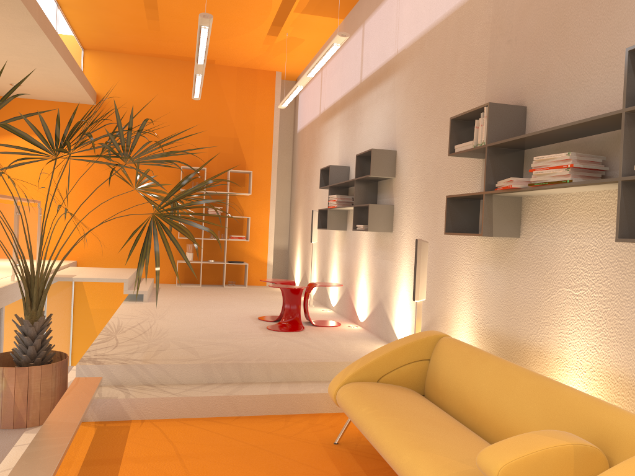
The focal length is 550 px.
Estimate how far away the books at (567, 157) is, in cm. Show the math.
Endpoints: (534, 156), (602, 159)
Physical span ≈ 33.6 cm
Apparent span = √((602 − 534)² + (159 − 156)²) = 68 px
Distance from the camera = focal length × physical span ÷ apparent span = 550 × 33.6 ÷ 68 = 271.8 cm
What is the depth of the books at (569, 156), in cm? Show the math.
Endpoints: (535, 156), (605, 157)
Physical span ≈ 34.4 cm
Apparent span = √((605 − 535)² + (157 − 156)²) = 70 px
Distance from the camera = focal length × physical span ÷ apparent span = 550 × 34.4 ÷ 70 = 270.3 cm
